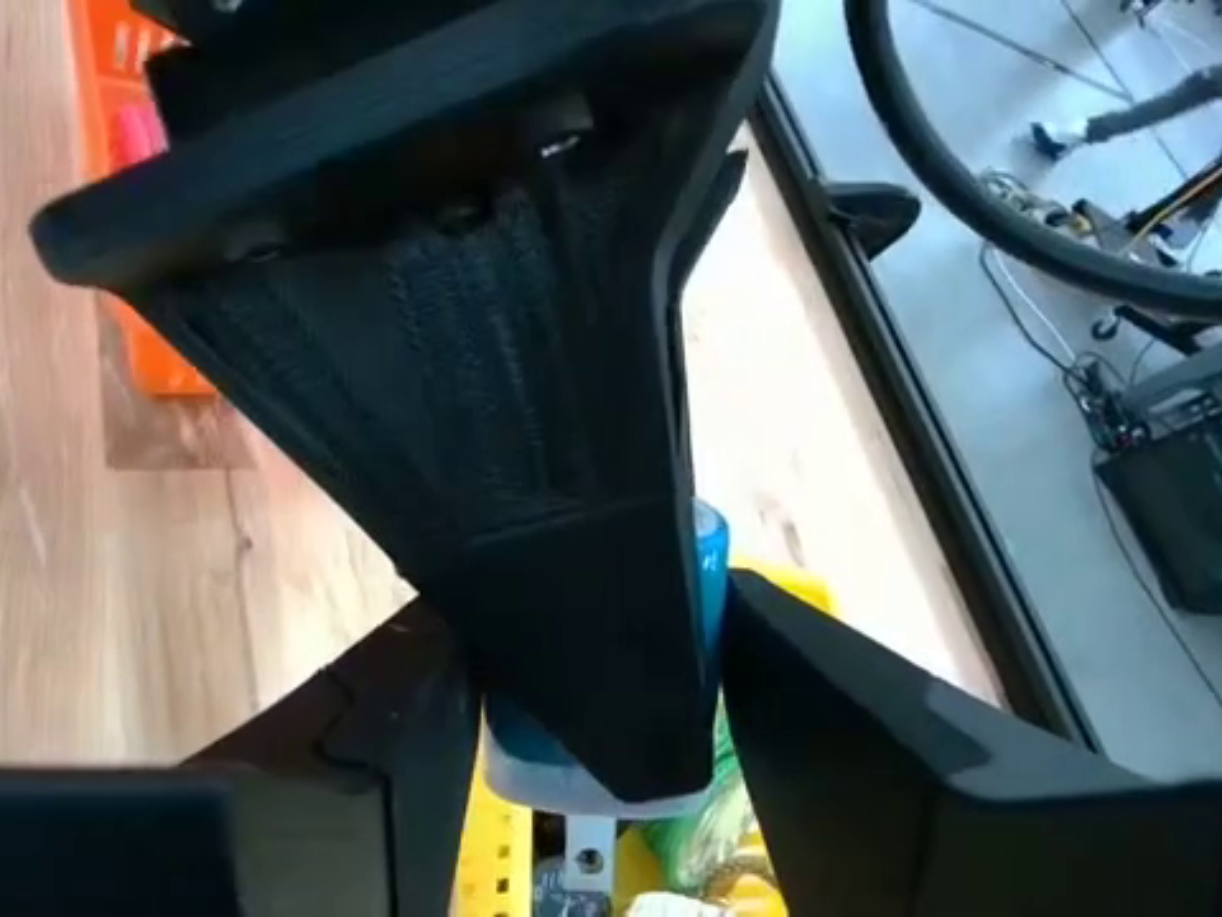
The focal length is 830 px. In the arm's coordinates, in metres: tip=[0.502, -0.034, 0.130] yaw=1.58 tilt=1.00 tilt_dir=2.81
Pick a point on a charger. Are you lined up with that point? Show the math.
Charger: pixel (546, 767)
Where the gripper would land if lowered vertically: (314, 792)
Offset right in the picture ≈ -0.007 m (measured in the arm's xy plane; from this camera angle, the point appears right of the landing spot)
Offset up in the picture ≈ -0.020 m (measured in the arm's xy plane; from this camera angle, the point appears above the landing spot)
Picture right, in the arm's axes = (cos(yaw), sin(yaw)) = (cos(1.58), sin(1.58)) = (-0.009, 1.000)
Picture up, in the arm's axes = (-sin(yaw), cos(yaw)) = (-1.000, -0.009)
Move = offset right × picture right + offset up × picture up = -0.007 × (-0.009, 1.000) + (-0.020) × (-1.000, -0.009) = (0.020, -0.007) m
Goal = tip + move = (0.502, -0.034) + (0.020, -0.007) = (0.522, -0.041) m
Length of the move = √(0.020² + (-0.007)²) = 0.021 m
Lined up (within 0.02 m)? 0.021 ≥ 0.02, so no
